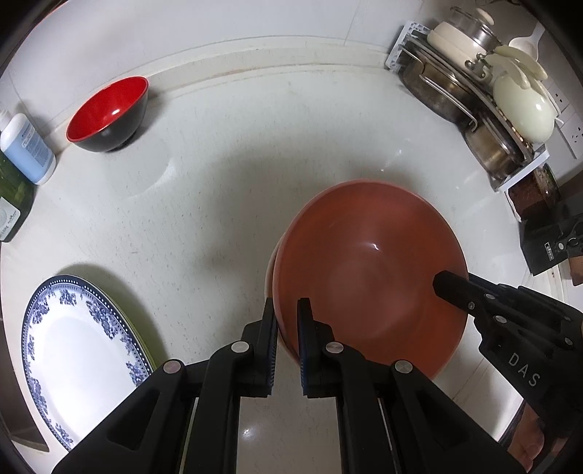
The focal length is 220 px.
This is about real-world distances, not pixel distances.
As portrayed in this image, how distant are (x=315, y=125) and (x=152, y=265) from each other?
0.245 m

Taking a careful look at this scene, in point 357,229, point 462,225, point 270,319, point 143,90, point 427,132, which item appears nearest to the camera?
point 270,319

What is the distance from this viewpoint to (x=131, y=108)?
0.510ft

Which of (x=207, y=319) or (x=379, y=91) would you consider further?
(x=379, y=91)

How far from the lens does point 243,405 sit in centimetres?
14.8

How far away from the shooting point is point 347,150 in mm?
247

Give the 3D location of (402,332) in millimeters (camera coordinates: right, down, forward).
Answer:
(76, 57, 129)

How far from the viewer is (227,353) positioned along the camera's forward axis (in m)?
0.071

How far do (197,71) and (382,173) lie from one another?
30.9cm

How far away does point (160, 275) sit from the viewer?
0.562ft

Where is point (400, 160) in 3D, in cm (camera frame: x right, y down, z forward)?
(15.2, -11.9, 26.0)

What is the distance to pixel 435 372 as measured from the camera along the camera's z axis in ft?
0.309

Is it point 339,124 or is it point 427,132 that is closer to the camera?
point 339,124

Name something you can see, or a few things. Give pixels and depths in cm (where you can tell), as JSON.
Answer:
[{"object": "large terracotta bowl", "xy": [368, 274], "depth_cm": 14.3}, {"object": "white countertop", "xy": [226, 175], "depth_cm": 21.1}, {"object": "blue-patterned plate", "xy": [76, 350]}, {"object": "red-and-black bowl", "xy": [109, 113]}]

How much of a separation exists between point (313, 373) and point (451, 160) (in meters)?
0.402

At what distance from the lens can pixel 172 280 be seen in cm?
17.2

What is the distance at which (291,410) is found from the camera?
0.152 m

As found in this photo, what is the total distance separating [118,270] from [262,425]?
189 mm
